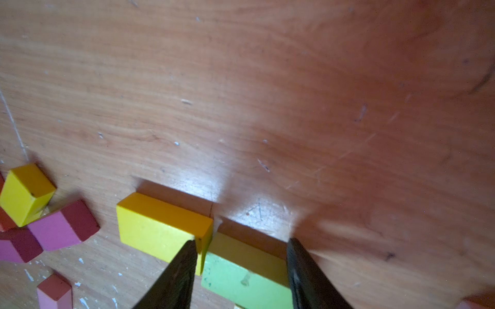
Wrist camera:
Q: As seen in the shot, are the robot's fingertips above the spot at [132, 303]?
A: Yes.
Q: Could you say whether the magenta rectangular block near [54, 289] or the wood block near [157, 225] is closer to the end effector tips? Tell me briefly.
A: The wood block.
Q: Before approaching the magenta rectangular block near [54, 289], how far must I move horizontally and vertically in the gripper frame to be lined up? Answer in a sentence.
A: You'd move 0.215 m to the left and 0.130 m down.
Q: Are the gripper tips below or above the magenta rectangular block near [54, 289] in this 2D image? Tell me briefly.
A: In the 2D image, the gripper tips are above the magenta rectangular block near [54, 289].
